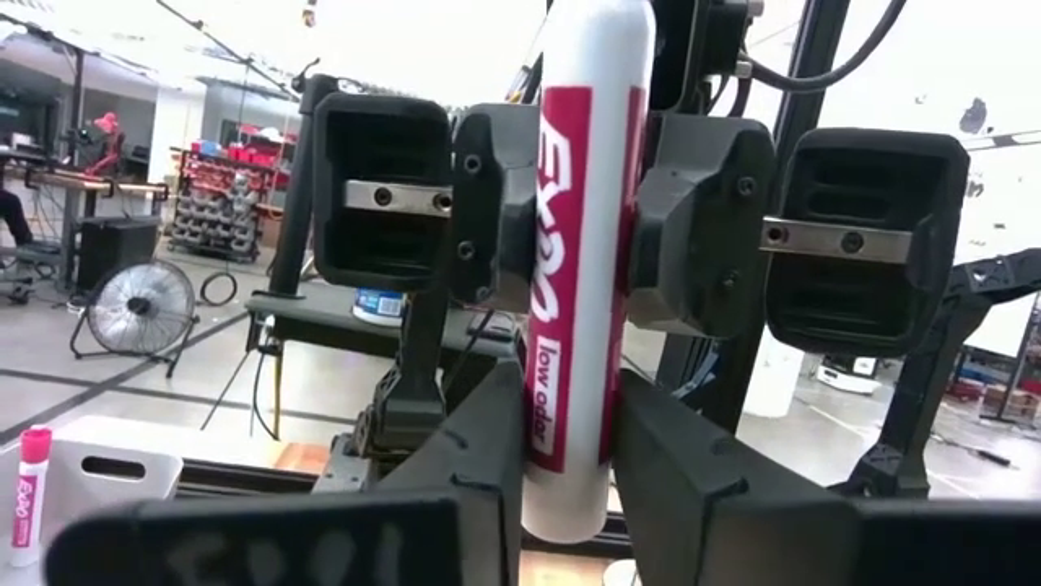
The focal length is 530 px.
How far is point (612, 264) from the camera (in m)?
0.09
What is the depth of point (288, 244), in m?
0.92
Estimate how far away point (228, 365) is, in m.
3.05
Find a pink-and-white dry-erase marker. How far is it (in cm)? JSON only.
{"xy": [38, 437], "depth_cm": 41.6}
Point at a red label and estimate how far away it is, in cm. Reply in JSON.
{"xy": [565, 100], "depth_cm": 8.3}
